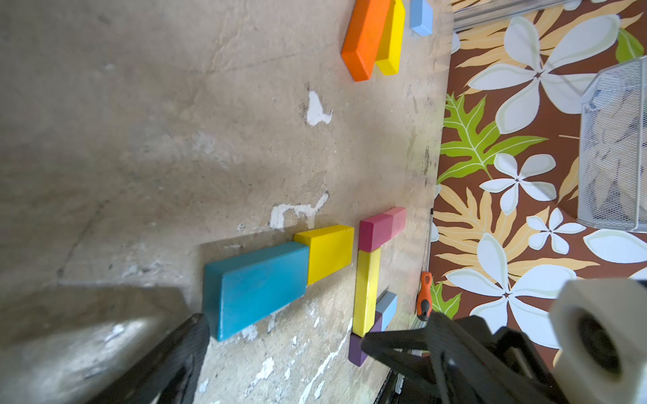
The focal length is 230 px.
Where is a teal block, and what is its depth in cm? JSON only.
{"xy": [254, 282], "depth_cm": 11.0}
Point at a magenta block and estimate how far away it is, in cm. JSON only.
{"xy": [376, 228], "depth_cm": 23.3}
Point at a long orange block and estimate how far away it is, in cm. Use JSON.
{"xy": [360, 48], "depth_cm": 16.8}
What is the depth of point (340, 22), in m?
0.168
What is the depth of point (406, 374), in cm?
15.7
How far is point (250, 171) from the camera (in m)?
0.118
